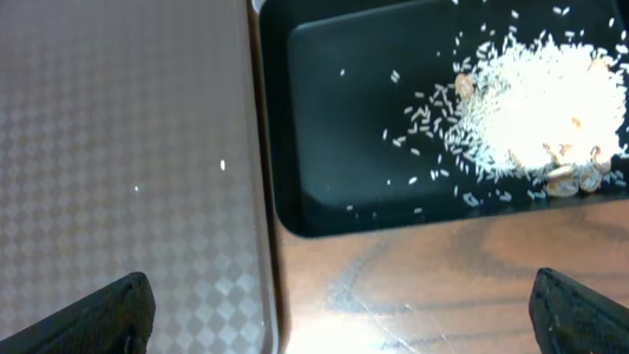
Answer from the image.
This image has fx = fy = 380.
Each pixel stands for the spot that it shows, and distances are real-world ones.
Distance, the point at (518, 254) to the point at (141, 76)?
=> 33.8 centimeters
How far from the camera would you say the point at (141, 76) is?
=> 34.4 centimeters
Determine whether the point at (498, 125) is located at a distance greater than 10 centimeters from the camera. (yes/no)
=> yes
